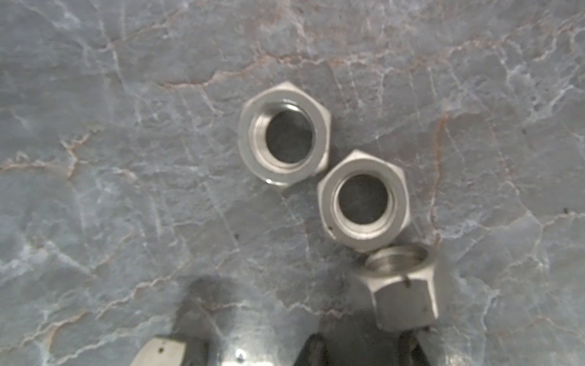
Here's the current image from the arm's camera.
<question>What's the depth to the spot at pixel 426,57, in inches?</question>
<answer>3.3</answer>
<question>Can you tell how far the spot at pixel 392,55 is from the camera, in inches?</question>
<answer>3.4</answer>
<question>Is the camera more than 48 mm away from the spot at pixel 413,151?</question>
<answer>Yes.</answer>
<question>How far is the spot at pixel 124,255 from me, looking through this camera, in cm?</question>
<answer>11.0</answer>
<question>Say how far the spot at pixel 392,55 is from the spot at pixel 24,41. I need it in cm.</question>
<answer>11.0</answer>
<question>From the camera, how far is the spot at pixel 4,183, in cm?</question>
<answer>11.7</answer>
